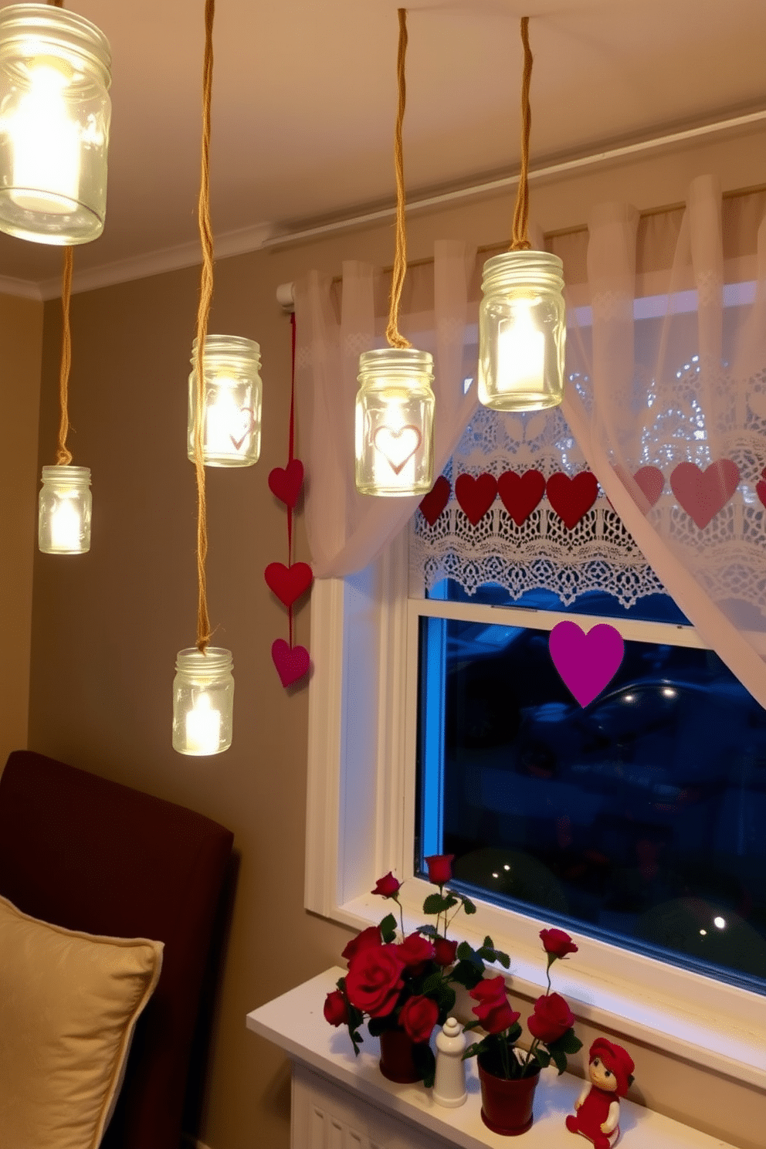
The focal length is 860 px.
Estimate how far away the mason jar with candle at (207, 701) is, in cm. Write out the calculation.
Endpoints: (208, 646), (207, 755)
Physical size ≈ 13.5 cm
Size in pixels = √((208 - 207)² + (755 - 646)²) = 109 px
Depth = focal length × physical size / size in pixels = 860 × 13.5 / 109 = 106.5 cm
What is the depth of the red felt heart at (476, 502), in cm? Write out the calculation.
Endpoints: (472, 476), (472, 524)
Physical size ≈ 10.8 cm
Size in pixels = 524 - 476 = 48 px
Depth = focal length × physical size / size in pixels = 860 × 10.8 / 48 = 193.5 cm
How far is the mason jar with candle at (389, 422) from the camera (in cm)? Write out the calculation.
Endpoints: (394, 348), (394, 496)
Physical size ≈ 16.1 cm
Size in pixels = 496 - 348 = 148 px
Depth = focal length × physical size / size in pixels = 860 × 16.1 / 148 = 93.6 cm
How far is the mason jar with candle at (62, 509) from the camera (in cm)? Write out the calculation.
Endpoints: (65, 464), (63, 554)
Physical size ≈ 15.1 cm
Size in pixels = √((65 - 63)² + (554 - 464)²) = 90 px
Depth = focal length × physical size / size in pixels = 860 × 15.1 / 90 = 144.3 cm
